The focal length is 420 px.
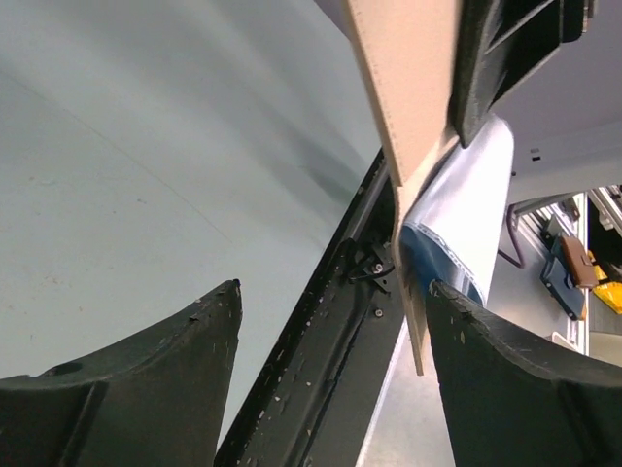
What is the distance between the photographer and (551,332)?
0.741m

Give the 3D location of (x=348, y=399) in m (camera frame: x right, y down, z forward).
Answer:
(0.040, 0.176, 0.443)

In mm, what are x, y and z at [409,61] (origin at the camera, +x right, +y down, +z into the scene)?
(29, -50, 119)

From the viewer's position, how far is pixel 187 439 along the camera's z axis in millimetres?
97

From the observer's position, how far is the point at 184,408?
0.095 m

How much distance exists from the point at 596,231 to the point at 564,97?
0.816m

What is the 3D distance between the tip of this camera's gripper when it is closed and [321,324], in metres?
0.320

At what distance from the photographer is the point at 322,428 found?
414 mm

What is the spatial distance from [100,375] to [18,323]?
0.304 metres

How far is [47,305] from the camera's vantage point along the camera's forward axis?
1.065 ft

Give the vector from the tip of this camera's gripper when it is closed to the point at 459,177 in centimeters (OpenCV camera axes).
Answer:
(4.9, -4.1, 0.7)

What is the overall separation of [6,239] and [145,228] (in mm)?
100

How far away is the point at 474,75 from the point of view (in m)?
0.147

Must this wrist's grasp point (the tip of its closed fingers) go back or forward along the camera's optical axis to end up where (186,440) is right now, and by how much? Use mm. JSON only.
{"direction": "back", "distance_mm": 53}

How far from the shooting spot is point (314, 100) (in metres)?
0.579

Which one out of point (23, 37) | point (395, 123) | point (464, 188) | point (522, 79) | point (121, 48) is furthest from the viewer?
point (121, 48)

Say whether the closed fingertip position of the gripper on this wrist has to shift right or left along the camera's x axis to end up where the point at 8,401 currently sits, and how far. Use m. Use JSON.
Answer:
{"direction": "left", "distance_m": 0.041}

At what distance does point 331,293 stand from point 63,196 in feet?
0.913

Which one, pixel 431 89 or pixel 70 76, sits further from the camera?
pixel 70 76

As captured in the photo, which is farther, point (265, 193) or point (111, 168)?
point (265, 193)

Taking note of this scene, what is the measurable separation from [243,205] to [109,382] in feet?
1.297

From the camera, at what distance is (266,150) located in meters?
0.500

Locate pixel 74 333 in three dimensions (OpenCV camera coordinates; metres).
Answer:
(-0.180, 0.076, 0.328)

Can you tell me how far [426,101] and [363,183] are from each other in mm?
451

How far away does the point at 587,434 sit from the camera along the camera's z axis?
0.175 feet

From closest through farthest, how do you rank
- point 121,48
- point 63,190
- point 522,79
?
1. point 522,79
2. point 63,190
3. point 121,48

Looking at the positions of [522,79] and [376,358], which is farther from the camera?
[376,358]
